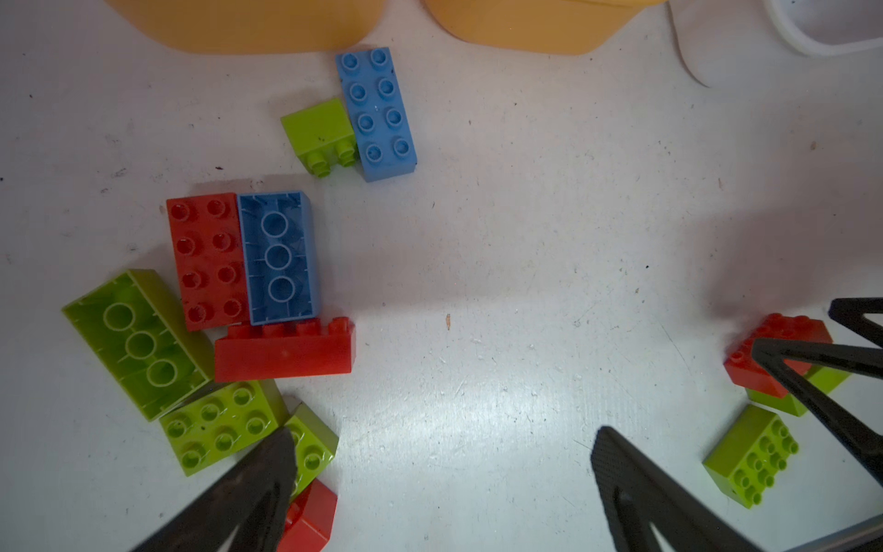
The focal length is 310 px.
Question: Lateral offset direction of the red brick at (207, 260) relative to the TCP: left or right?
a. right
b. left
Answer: b

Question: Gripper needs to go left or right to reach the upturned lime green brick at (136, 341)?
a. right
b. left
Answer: b

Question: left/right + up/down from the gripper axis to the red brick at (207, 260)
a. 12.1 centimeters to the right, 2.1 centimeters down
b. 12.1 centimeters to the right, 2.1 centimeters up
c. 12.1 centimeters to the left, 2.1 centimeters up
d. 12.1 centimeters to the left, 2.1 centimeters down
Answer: c

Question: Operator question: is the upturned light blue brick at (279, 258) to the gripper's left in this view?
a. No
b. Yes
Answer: b

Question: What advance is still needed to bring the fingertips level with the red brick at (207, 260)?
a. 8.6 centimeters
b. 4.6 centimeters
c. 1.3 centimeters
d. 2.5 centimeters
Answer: a

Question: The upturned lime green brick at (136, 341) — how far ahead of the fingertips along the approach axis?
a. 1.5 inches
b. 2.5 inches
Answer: b

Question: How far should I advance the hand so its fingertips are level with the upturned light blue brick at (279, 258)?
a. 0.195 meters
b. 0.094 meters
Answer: b

